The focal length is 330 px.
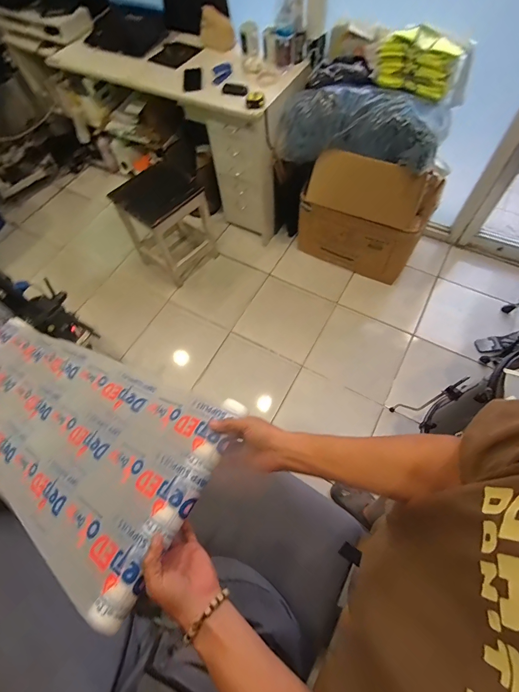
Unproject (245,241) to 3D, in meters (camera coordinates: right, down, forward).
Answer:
(-0.081, -0.585, 1.856)

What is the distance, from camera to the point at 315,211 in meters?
1.528

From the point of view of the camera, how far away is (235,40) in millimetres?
1450

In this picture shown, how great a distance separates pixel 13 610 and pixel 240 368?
1.092 metres

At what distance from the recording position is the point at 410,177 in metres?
1.214

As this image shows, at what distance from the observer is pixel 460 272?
156.9 cm

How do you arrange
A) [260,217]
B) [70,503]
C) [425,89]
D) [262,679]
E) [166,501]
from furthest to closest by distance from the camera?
[260,217], [425,89], [70,503], [166,501], [262,679]

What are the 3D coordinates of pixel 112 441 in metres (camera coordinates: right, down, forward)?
(-0.267, 0.173, 0.608)

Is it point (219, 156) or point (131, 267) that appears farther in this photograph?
point (131, 267)

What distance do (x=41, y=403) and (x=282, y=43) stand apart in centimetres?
154.0

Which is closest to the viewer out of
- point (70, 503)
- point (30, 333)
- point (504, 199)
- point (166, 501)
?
point (166, 501)

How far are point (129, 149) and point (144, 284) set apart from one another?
0.873 meters

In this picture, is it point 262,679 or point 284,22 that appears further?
point 284,22

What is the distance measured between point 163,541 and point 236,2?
6.174 ft

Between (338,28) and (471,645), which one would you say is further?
(338,28)

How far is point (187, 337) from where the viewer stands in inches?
63.65

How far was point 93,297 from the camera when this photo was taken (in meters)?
1.670

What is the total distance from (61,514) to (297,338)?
46.42 inches

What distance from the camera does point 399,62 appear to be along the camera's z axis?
1136 millimetres

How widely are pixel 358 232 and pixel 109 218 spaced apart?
1.282 metres

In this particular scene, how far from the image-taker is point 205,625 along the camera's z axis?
0.406m

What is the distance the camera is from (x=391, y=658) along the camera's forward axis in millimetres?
326

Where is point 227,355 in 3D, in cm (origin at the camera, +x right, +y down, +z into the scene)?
(-15.6, 4.8, 160.4)
